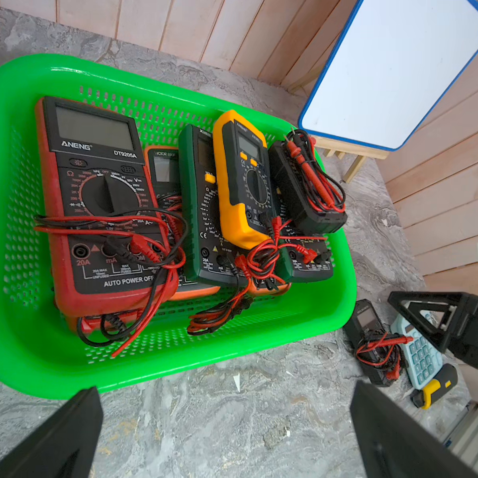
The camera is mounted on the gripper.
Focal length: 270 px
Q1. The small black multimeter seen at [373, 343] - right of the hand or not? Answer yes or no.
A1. yes

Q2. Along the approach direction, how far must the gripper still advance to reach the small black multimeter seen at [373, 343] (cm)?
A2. 23 cm

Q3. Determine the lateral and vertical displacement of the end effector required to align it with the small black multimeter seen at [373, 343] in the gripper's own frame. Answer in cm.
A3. 22 cm right, then 22 cm down

